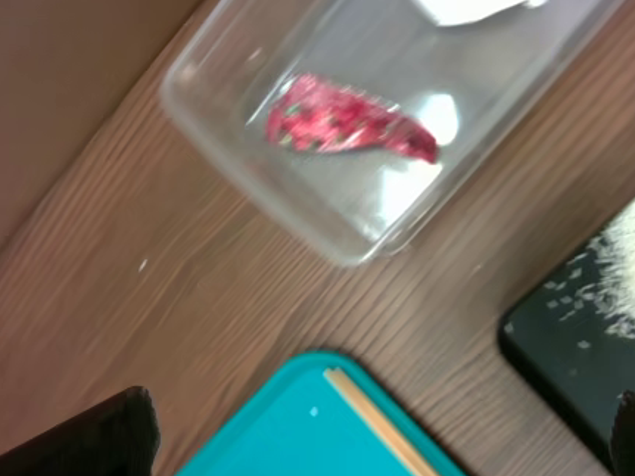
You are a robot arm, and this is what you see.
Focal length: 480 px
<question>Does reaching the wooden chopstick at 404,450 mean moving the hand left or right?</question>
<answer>right</answer>
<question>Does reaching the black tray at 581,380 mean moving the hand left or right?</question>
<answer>right</answer>
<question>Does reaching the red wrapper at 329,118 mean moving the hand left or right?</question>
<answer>left</answer>
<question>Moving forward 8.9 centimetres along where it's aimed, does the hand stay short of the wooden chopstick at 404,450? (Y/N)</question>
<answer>Y</answer>
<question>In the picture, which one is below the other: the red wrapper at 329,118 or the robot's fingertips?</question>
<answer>the robot's fingertips</answer>
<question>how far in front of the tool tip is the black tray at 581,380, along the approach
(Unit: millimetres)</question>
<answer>about 210 millimetres</answer>
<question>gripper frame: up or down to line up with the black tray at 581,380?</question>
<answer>down</answer>
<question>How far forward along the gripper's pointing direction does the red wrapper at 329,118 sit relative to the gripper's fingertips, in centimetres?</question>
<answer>about 30.3 centimetres</answer>
